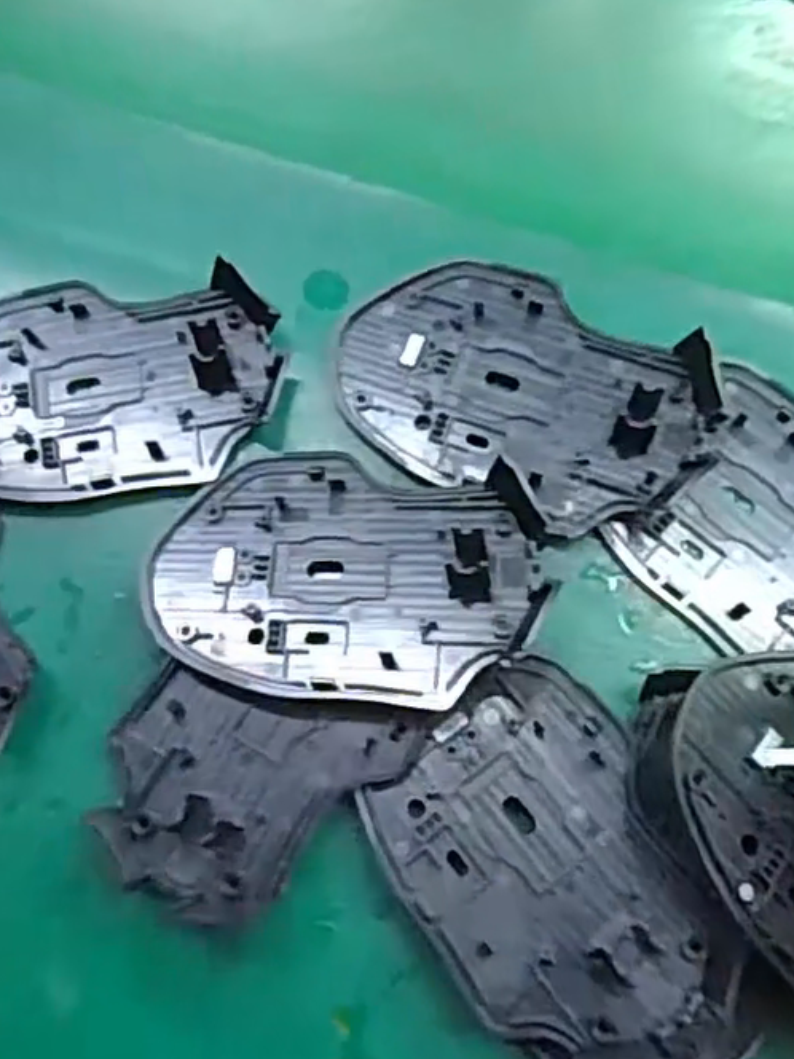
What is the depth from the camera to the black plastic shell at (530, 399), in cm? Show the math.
Edges: (338, 331), (705, 458)
Actual size parallel to the image plane ~ 11.8 cm
Size in pixels = sqrt((705 - 338)**2 + (458 - 331)**2) = 388 px
Focal length ~ 1000 px
Depth = focal length * actual size / size in pixels = 1000 * 11.8 / 388 = 30.4 cm
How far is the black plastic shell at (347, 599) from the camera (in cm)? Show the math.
Edges: (155, 547), (534, 625)
Actual size parallel to the image plane ~ 11.1 cm
Size in pixels = sqrt((534 - 155)**2 + (625 - 547)**2) = 387 px
Depth = focal length * actual size / size in pixels = 1000 * 11.1 / 387 = 28.7 cm
